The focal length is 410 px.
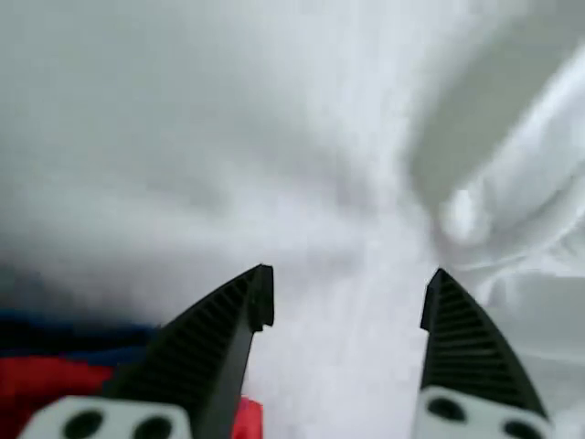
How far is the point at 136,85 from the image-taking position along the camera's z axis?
0.12 metres

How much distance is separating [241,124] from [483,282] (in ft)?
0.35

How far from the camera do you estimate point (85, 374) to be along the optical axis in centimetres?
13.4

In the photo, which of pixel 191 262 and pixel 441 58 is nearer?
pixel 441 58

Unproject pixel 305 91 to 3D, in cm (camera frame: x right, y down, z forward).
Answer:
(0.4, -3.7, 11.9)

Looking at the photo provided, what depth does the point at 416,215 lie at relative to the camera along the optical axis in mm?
142

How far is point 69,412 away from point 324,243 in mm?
94

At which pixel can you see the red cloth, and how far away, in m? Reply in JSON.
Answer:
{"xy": [46, 398], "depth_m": 0.125}

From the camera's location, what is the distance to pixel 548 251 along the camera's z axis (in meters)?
0.15

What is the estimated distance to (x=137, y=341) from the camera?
165 mm

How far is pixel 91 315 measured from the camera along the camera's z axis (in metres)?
0.16

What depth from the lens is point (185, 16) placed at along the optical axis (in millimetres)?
109

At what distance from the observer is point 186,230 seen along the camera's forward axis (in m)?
0.14

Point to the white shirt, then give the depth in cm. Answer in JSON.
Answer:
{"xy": [530, 165], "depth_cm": 13.4}

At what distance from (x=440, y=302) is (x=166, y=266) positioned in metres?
0.09

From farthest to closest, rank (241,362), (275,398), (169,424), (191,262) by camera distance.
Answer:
(275,398)
(191,262)
(241,362)
(169,424)

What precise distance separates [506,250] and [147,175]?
12.6cm

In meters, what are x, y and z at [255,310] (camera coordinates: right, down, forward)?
(-0.011, 0.026, 0.119)
